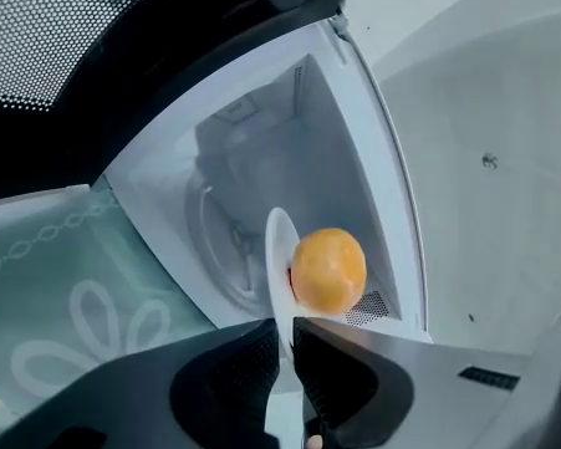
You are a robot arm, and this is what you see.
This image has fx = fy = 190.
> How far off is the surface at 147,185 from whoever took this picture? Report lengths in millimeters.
Looks like 160 mm.
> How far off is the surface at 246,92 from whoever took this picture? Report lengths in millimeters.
Looks like 127 mm.
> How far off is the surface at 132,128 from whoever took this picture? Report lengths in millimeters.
Looks like 121 mm.
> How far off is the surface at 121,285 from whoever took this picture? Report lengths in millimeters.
Looks like 144 mm.
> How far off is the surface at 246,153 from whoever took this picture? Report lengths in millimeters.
Looks like 380 mm.
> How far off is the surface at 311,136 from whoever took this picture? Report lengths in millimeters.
Looks like 350 mm.
